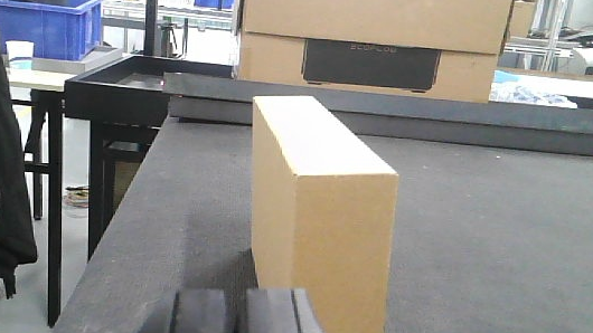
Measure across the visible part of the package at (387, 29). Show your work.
Real size ~ 48.0 cm
Opposite edges: (234, 15), (504, 40)
Size in the image = sqrt((504 - 234)**2 + (40 - 15)**2) = 271 px
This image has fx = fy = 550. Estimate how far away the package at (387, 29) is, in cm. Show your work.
Distance from the camera = focal length * real size / size in the image = 550 * 48.0 / 271 = 97.4 cm
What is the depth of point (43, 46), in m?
1.60
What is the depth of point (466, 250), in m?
0.57
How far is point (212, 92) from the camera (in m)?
0.99
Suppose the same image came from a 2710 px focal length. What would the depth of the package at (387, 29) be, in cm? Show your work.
Distance from the camera = focal length * real size / size in the image = 2710 * 48.0 / 271 = 480.0 cm
